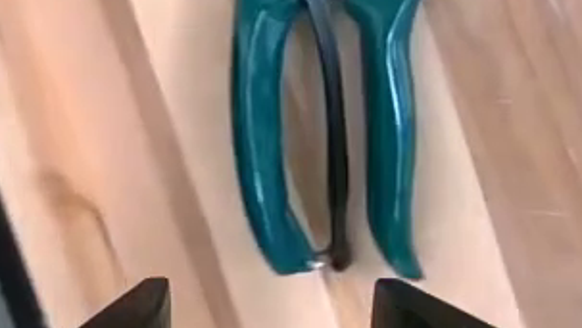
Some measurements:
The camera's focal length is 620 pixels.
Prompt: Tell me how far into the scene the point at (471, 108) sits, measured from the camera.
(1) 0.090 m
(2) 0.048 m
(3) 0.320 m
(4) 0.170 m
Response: (4)

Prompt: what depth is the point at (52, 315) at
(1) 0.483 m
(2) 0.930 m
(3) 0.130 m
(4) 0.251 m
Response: (4)

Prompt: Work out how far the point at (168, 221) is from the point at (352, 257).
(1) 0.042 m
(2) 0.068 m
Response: (2)

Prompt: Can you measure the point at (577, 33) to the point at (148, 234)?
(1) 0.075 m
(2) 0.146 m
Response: (2)

